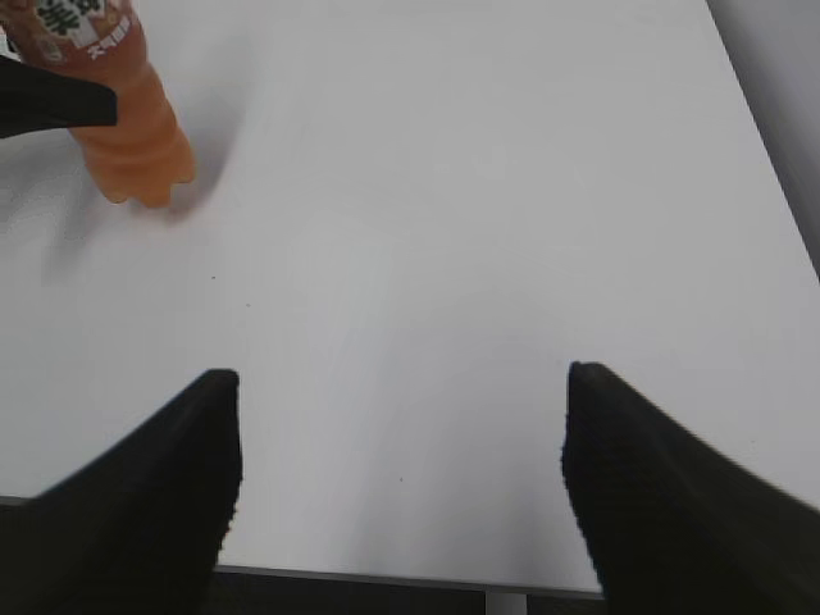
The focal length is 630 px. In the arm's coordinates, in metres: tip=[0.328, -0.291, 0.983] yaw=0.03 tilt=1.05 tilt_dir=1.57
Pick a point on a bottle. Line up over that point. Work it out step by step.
Bottle: pixel (81, 39)
Spot straight below the gripper: (378, 605)
Offset right in the picture ≈ -0.140 m
Offset up in the picture ≈ 0.211 m
Picture right, in the arm's axes = (cos(yaw), sin(yaw)) = (cos(0.03), sin(0.03)) = (1.000, 0.030)
Picture up, in the arm's axes = (-sin(yaw), cos(yaw)) = (-0.030, 1.000)
Move = offset right × picture right + offset up × picture up = -0.140 × (1.000, 0.030) + 0.211 × (-0.030, 1.000) = (-0.146, 0.207) m
New position = tip + move = (0.328, -0.291) + (-0.146, 0.207) = (0.182, -0.084) m
Length of the move = √((-0.146)² + 0.207²) = 0.253 m
Already lined up (within 0.02 m)? 0.253 ≥ 0.02, so no
